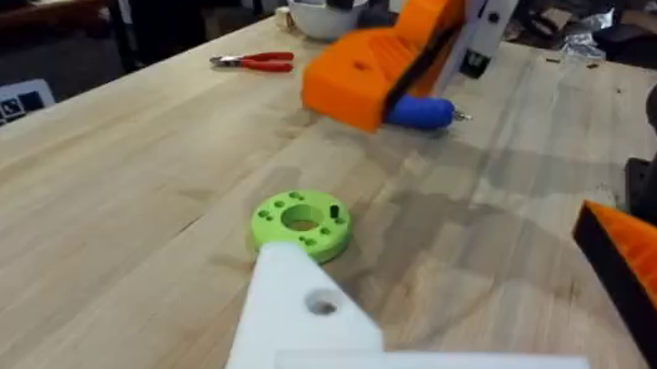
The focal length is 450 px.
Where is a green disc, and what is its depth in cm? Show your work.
Pixel: (300, 218)
Edges: (254, 212), (349, 235)
Apparent size = sqrt((349 - 254)^2 + (235 - 212)^2) = 98 px
Physical size ≈ 8.8 cm
Depth = focal length * physical size / apparent size = 450 * 8.8 / 98 = 40.4 cm
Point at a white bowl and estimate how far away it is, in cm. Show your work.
Pixel: (325, 21)
Edges: (289, 7), (356, 18)
Apparent size = sqrt((356 - 289)^2 + (18 - 7)^2) = 68 px
Physical size ≈ 11.7 cm
Depth = focal length * physical size / apparent size = 450 * 11.7 / 68 = 77.4 cm
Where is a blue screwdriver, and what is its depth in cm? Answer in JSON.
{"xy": [422, 113], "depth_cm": 56.5}
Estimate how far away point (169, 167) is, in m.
0.487
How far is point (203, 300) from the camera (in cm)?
34.8
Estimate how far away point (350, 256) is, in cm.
39.7
